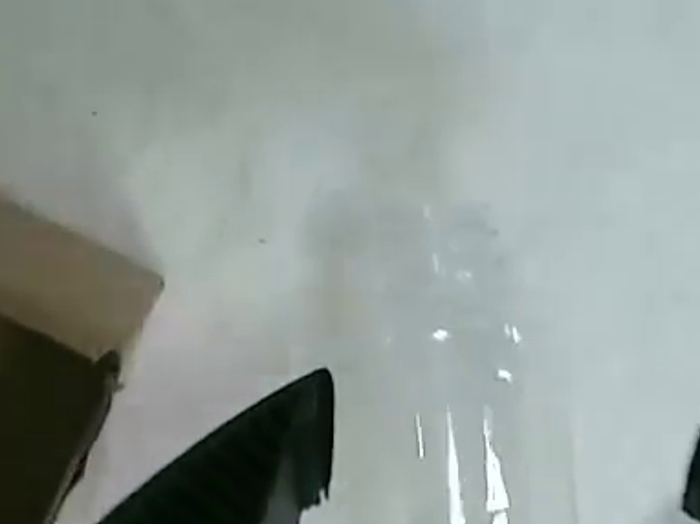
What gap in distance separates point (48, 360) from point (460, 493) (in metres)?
0.097

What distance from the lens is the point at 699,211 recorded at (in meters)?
0.190

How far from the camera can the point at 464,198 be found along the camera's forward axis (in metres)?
0.187

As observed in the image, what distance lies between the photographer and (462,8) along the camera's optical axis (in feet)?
0.608

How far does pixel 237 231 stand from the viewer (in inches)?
7.28

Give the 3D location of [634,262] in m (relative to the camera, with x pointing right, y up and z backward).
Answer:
(0.066, 0.000, -0.190)

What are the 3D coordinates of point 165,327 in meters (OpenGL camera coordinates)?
(-0.041, -0.015, -0.185)

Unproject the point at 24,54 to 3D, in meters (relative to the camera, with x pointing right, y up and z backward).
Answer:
(-0.068, 0.043, -0.180)

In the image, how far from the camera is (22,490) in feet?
0.599

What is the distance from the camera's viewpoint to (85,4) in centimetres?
18.1

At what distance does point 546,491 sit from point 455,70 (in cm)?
10.0

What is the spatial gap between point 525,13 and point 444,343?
7.6cm

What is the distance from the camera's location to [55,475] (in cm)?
18.2

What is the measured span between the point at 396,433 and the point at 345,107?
75 mm

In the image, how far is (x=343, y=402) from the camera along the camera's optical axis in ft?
0.619

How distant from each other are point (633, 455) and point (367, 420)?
6.5cm

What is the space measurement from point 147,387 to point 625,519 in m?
0.117

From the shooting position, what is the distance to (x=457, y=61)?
186 mm
